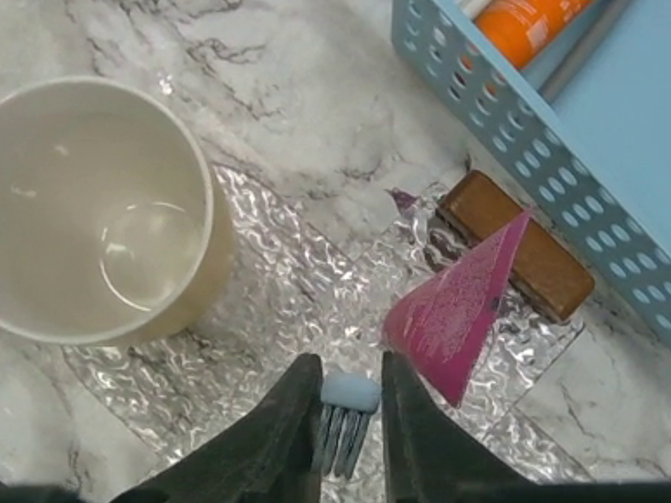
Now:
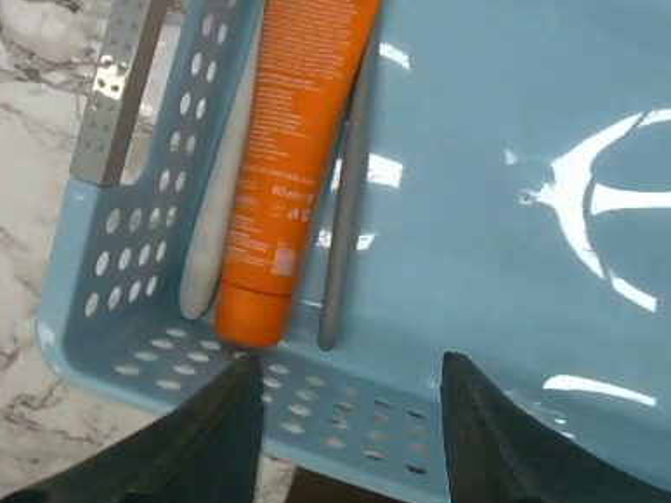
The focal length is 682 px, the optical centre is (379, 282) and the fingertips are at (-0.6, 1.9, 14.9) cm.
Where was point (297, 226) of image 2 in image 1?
[560, 16]
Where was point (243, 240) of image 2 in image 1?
out of view
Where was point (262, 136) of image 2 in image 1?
out of view
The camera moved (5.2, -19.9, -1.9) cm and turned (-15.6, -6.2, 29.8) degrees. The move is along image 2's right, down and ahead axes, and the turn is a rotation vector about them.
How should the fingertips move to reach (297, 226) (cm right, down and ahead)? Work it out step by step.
Same point in image 1: (560, 16)
Lens distortion: small
Corrected for the turn = (560, 16) rotated by (15.6, 6.2, -29.8) degrees = (433, -326)
Parallax in y = -326 − 226 = -552 px
Pixels from centre = -326 − 282 = -608 px
Depth = (focal length × move down − pixels from centre × move ahead) ÷ parallax = (682 × (-19.9) − (-608) × (-1.9)) ÷ (-552) = (-13571.8 − 1155.2) ÷ (-552) = -14727 ÷ (-552) = 26.7 cm
Right of the camera = (x − centre x) × depth ÷ focal length = (297 − 379) × 26.7 ÷ 682 = -3.2 cm
Down from the camera = (y − centre y) × depth ÷ focal length = (226 − 282) × 26.7 ÷ 682 = -2.2 cm
From the fingertips = (right, down, depth) − fingertips = (-3.2, -2.2, 26.7) − (-0.6, 1.9, 14.9) = (-2.6, -4.1, 11.8) cm
Between the fingers? no
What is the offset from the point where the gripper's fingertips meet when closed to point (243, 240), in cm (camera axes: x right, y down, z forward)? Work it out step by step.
Same point in image 1: out of view, so can't triangulate
Estimated depth ≈ 26.4 cm
Right of the camera = (x − centre x) × depth ÷ focal length = (243 − 379) × 26.4 ÷ 682 = -5.3 cm
Down from the camera = (y − centre y) × depth ÷ focal length = (240 − 282) × 26.4 ÷ 682 = -1.6 cm
From the fingertips = (right, down, depth) − fingertips = (-5.3, -1.6, 26.4) − (-0.6, 1.9, 14.9) = (-4.7, -3.5, 11.5) cm
Between the fingers? no
